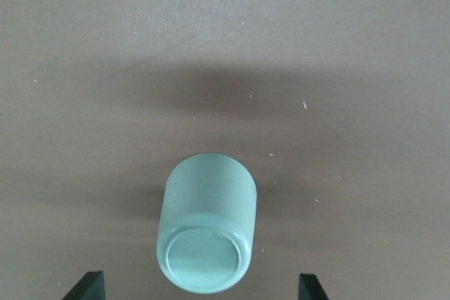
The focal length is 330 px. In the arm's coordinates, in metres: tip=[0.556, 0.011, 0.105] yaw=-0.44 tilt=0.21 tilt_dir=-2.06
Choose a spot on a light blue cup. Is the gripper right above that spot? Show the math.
Light blue cup: at (206, 227)
Where the gripper would land: (208, 251)
Error right in the image ≈ -0.001 m
Error up in the image ≈ 0.015 m
Image right, in the arm's axes = (cos(yaw), sin(yaw)) = (cos(-0.44), sin(-0.44)) = (0.905, -0.426)
Image up, in the arm's axes = (-sin(yaw), cos(yaw)) = (0.426, 0.905)
Move = error right × image right + error up × image up = -0.001 × (0.905, -0.426) + 0.015 × (0.426, 0.905) = (0.005, 0.014) m
New position = tip + move = (0.556, 0.011) + (0.005, 0.014) = (0.561, 0.025) m
Distance to move = √(0.005² + 0.014²) = 0.015 m
Lined up (within 0.02 m)? 0.015 < 0.02, so yes
